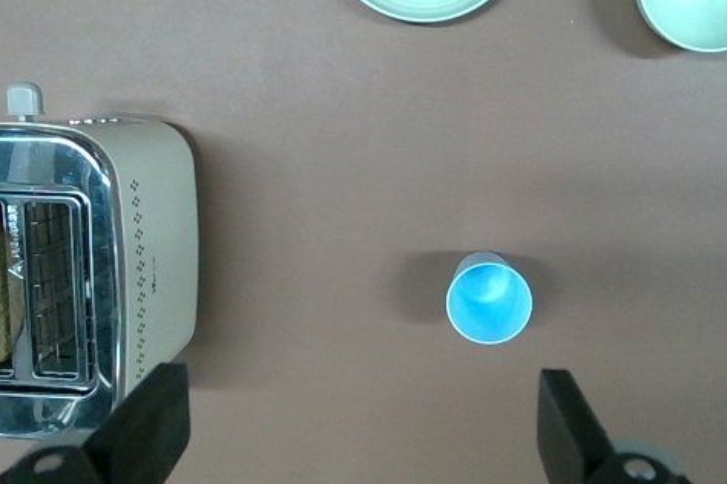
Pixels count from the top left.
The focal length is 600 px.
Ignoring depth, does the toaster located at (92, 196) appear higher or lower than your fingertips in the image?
higher
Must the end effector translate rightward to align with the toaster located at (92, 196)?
no
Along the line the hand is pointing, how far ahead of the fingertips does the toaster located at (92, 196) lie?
0.29 m
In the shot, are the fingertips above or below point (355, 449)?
above
